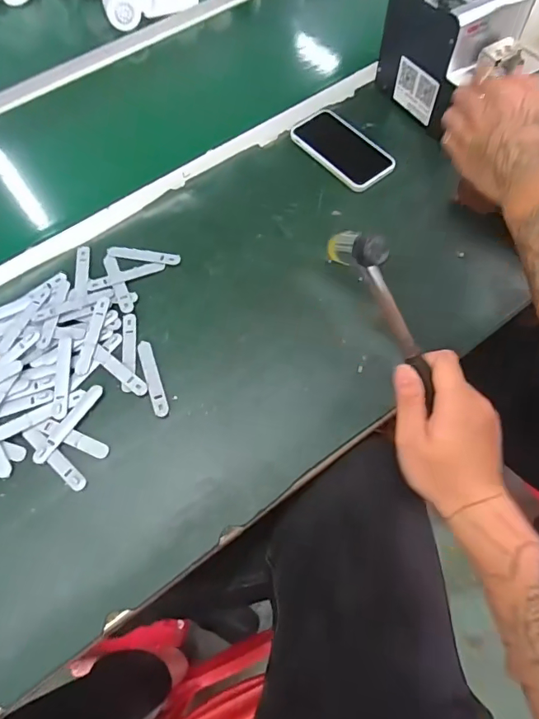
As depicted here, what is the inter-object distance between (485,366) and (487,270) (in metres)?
0.17

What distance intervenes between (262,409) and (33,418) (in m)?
0.24

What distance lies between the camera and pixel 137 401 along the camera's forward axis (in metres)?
0.49

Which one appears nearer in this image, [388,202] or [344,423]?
[344,423]

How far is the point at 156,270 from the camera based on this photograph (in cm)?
56.7

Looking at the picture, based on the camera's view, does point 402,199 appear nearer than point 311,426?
No

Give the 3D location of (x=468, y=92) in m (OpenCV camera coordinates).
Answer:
(0.200, -0.268, 0.461)

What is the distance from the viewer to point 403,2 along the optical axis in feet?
1.90

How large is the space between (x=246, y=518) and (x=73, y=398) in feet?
0.74

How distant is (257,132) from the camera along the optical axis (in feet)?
2.18

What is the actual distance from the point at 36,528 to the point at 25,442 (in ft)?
0.29

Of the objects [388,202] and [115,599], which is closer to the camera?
[115,599]

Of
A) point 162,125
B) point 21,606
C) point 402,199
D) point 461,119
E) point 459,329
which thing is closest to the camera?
point 21,606

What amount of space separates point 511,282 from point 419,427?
24.4 cm

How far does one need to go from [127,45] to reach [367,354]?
27.68 inches

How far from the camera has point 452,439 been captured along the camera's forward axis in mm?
365

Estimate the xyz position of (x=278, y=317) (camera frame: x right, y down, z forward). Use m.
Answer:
(0.010, -0.050, 0.537)

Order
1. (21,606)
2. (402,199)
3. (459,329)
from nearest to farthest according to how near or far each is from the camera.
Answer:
1. (21,606)
2. (459,329)
3. (402,199)

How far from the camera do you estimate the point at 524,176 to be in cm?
42.5

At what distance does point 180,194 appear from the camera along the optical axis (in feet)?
1.99

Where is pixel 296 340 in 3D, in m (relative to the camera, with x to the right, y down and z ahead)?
(0.030, -0.021, 0.516)

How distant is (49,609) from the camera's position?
1.308 feet

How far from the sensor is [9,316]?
53.4 centimetres
